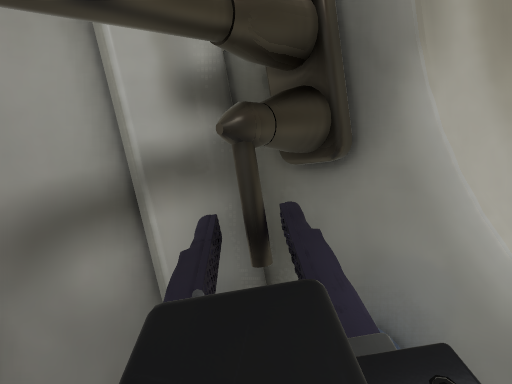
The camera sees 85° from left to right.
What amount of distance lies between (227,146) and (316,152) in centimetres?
9.2

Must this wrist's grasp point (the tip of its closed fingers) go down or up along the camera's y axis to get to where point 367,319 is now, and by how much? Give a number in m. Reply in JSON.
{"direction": "down", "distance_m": 0.018}

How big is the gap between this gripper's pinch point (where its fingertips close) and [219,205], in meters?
0.078

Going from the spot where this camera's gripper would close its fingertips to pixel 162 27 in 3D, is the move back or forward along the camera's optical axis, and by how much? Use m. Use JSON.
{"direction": "back", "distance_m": 0.050}

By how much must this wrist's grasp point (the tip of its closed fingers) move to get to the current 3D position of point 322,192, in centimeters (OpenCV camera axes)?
(5.4, -1.7, 4.2)

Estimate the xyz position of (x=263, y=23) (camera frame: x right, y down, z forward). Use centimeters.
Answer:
(0.4, -8.5, 14.1)

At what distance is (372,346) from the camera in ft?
0.222

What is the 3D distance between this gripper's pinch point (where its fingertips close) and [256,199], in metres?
0.026

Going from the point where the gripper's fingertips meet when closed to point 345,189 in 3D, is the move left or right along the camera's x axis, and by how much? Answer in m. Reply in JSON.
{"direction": "right", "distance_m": 0.066}

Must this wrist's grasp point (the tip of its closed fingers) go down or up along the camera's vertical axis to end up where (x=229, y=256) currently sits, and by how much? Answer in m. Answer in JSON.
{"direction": "down", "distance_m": 0.040}

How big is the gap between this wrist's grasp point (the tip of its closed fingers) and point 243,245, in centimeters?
9.7

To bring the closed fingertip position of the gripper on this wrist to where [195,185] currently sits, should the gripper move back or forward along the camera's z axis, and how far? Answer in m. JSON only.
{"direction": "forward", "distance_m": 0.057}

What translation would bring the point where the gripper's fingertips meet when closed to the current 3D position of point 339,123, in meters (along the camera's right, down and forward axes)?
(0.055, -0.059, 0.002)

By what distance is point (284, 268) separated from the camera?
0.259 meters

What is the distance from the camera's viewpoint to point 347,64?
0.572 feet

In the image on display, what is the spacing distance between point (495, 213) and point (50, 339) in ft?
0.889

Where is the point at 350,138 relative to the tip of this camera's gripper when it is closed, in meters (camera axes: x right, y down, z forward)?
(0.064, -0.051, 0.009)

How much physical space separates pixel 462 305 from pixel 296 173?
0.438 feet

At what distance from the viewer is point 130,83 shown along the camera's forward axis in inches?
7.50

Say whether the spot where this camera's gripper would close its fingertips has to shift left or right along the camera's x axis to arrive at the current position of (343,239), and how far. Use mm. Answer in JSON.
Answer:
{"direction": "right", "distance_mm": 68}
